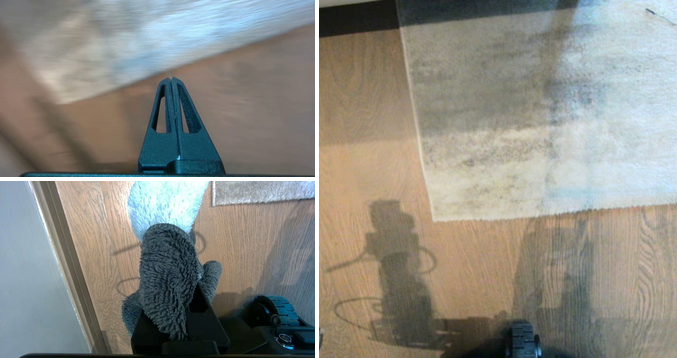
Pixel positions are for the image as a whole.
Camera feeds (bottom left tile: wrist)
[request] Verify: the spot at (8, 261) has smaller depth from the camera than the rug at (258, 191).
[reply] Yes
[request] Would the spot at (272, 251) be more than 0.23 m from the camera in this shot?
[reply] Yes
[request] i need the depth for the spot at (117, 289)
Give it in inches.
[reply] Roughly 21.2 in
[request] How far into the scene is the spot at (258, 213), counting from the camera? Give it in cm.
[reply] Roughly 43.3 cm
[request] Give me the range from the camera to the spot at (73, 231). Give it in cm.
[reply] Roughly 45.9 cm
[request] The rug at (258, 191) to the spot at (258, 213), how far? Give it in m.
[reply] Roughly 0.058 m
